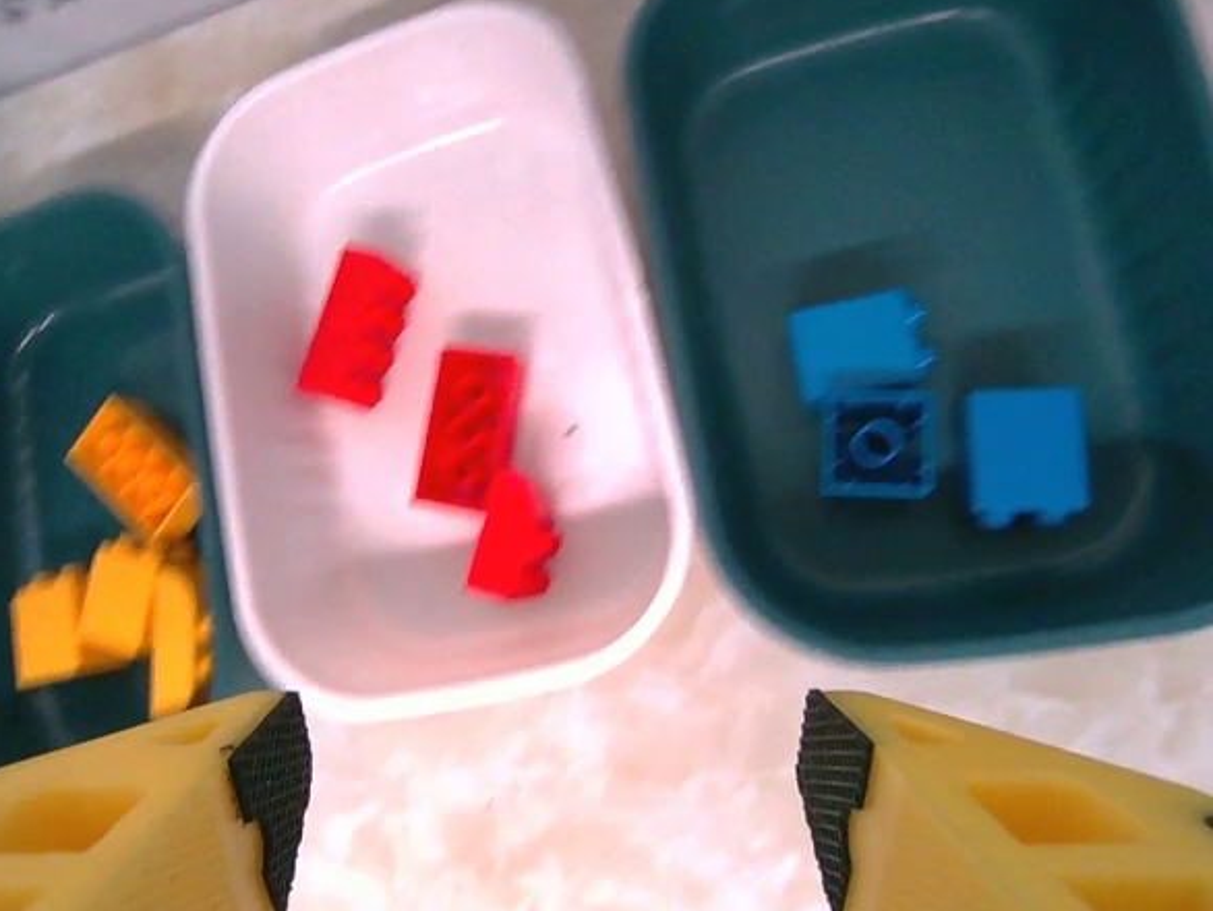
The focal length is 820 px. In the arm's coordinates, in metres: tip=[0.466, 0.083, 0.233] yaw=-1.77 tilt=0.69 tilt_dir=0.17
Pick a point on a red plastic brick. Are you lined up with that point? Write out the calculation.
Red plastic brick: at (479, 384)
Where the gripper would land if lowered vertically: (722, 622)
Gap right in the image ~ -0.087 m
Gap up in the image ~ 0.092 m
Image right, in the arm's axes = (cos(yaw), sin(yaw)) = (cos(-1.77), sin(-1.77)) = (-0.198, -0.980)
Image up, in the arm's axes = (-sin(yaw), cos(yaw)) = (0.980, -0.198)
Move = gap right * image right + gap up * image up = -0.087 * (-0.198, -0.980) + 0.092 * (0.980, -0.198) = (0.107, 0.067) m
New position = tip + move = (0.466, 0.083) + (0.107, 0.067) = (0.573, 0.150) m
Distance to move = sqrt(0.107**2 + 0.067**2) = 0.126 m
Lined up (within 0.02 m)? 0.126 >= 0.02, so no
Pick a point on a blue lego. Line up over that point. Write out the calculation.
Blue lego: at (1027, 431)
Where the gripper would land if lowered vertically: (722, 622)
Gap right in the image ~ 0.101 m
Gap up in the image ~ 0.062 m
Image right, in the arm's axes = (cos(yaw), sin(yaw)) = (cos(-1.77), sin(-1.77)) = (-0.198, -0.980)
Image up, in the arm's axes = (-sin(yaw), cos(yaw)) = (0.980, -0.198)
Move = gap right * image right + gap up * image up = 0.101 * (-0.198, -0.980) + 0.062 * (0.980, -0.198) = (0.041, -0.111) m
New position = tip + move = (0.466, 0.083) + (0.041, -0.111) = (0.507, -0.028) m
Distance to move = sqrt(0.041**2 + (-0.111)**2) = 0.118 m
Lined up already (within 0.02 m)? 0.118 >= 0.02, so no
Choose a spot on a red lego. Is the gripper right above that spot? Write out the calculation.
Red lego: at (365, 317)
Where the gripper would land if lowered vertically: (722, 622)
Gap right in the image ~ -0.134 m
Gap up in the image ~ 0.121 m
Image right, in the arm's axes = (cos(yaw), sin(yaw)) = (cos(-1.77), sin(-1.77)) = (-0.198, -0.980)
Image up, in the arm's axes = (-sin(yaw), cos(yaw)) = (0.980, -0.198)
Move = gap right * image right + gap up * image up = -0.134 * (-0.198, -0.980) + 0.121 * (0.980, -0.198) = (0.145, 0.107) m
New position = tip + move = (0.466, 0.083) + (0.145, 0.107) = (0.611, 0.190) m
Distance to move = sqrt(0.145**2 + 0.107**2) = 0.180 m
Lined up (within 0.02 m)? 0.180 >= 0.02, so no
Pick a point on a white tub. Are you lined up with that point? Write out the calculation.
White tub: at (437, 141)
Where the gripper would land if lowered vertically: (722, 622)
Gap right in the image ~ -0.113 m
Gap up in the image ~ 0.206 m
Image right, in the arm's axes = (cos(yaw), sin(yaw)) = (cos(-1.77), sin(-1.77)) = (-0.198, -0.980)
Image up, in the arm's axes = (-sin(yaw), cos(yaw)) = (0.980, -0.198)
Move = gap right * image right + gap up * image up = -0.113 * (-0.198, -0.980) + 0.206 * (0.980, -0.198) = (0.224, 0.070) m
New position = tip + move = (0.466, 0.083) + (0.224, 0.070) = (0.690, 0.153) m
Distance to move = sqrt(0.224**2 + 0.070**2) = 0.235 m
Lined up (within 0.02 m)? 0.235 >= 0.02, so no
